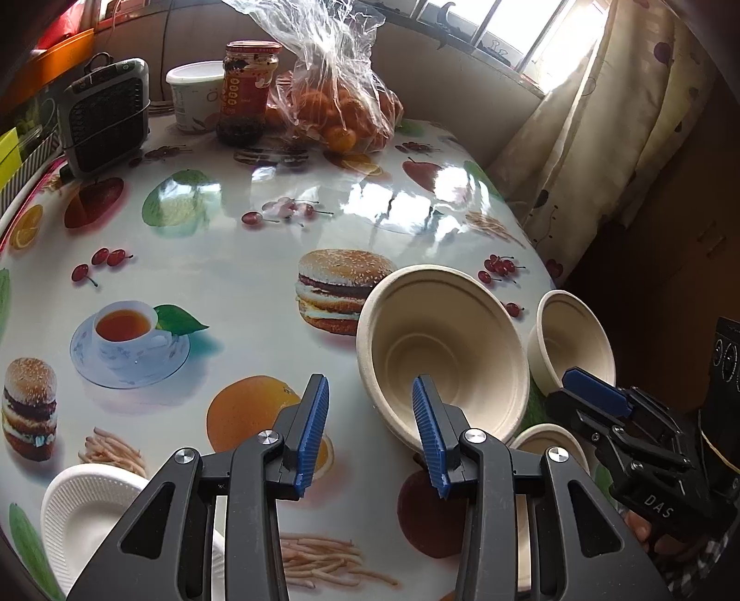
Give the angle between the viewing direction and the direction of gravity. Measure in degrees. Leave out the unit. 37
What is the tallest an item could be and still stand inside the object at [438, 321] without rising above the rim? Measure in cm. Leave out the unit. 4.7
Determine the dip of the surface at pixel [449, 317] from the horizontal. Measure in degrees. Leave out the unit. 59
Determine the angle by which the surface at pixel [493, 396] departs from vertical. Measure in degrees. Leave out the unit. 23
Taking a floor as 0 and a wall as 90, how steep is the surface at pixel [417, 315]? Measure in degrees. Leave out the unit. 59
